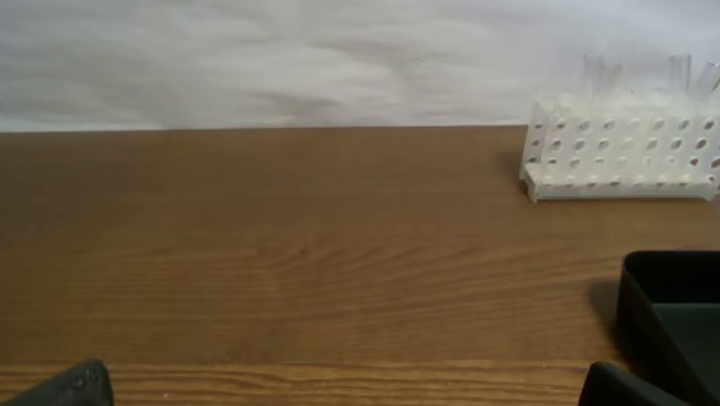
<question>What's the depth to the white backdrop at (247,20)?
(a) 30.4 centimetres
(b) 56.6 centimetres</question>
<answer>b</answer>
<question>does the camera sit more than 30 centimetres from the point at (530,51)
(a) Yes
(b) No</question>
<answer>a</answer>
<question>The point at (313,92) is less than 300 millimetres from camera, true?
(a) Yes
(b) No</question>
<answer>b</answer>
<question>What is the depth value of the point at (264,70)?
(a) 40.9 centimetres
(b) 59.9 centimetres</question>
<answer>b</answer>
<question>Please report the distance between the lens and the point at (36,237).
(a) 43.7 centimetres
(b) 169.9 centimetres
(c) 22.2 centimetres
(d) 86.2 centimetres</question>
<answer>a</answer>
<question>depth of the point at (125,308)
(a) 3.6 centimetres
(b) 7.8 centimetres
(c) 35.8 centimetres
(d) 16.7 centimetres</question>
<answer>c</answer>
